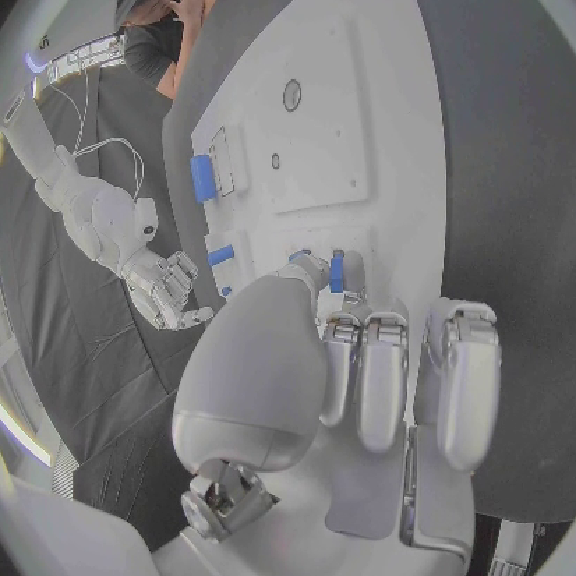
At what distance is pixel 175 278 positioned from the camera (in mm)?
257

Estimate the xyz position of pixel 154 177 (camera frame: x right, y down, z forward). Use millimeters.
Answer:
(-773, -495, 870)

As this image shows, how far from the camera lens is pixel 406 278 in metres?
0.114

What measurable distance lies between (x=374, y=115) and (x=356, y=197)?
46mm

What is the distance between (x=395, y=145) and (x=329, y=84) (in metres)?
0.057

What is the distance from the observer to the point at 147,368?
3.218ft

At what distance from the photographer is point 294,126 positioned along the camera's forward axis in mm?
130

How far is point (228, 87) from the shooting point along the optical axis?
0.185 metres

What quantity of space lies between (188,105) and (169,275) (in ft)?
0.961

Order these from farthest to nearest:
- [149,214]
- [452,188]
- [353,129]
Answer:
[149,214] → [353,129] → [452,188]

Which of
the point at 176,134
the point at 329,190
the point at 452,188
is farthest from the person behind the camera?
the point at 176,134

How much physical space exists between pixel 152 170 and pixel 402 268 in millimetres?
1240

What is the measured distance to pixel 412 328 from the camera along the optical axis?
0.121 meters

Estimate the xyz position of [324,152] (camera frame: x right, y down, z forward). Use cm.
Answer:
(2.5, -7.8, 12.0)

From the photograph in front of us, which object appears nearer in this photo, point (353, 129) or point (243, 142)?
point (353, 129)

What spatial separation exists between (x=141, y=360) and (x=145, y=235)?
1090mm

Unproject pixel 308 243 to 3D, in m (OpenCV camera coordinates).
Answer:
(0.018, -0.032, 0.162)

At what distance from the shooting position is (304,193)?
146 mm

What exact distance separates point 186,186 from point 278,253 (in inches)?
13.95

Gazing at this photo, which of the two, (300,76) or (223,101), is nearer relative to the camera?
(300,76)

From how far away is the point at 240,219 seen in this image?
24.6cm

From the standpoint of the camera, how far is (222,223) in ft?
0.950
